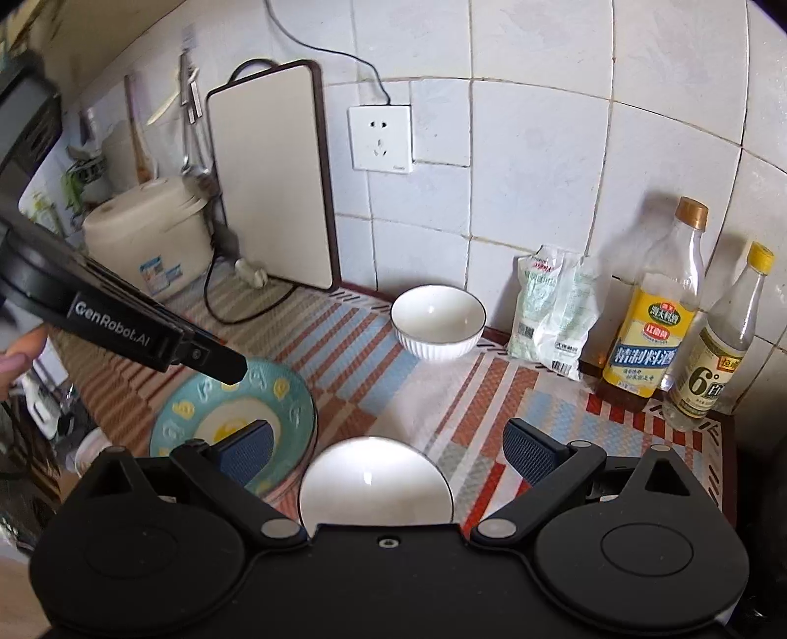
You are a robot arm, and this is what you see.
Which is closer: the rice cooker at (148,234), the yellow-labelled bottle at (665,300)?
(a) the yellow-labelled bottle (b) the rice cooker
(a) the yellow-labelled bottle
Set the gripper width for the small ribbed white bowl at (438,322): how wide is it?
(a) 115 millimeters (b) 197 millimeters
(a) 115 millimeters
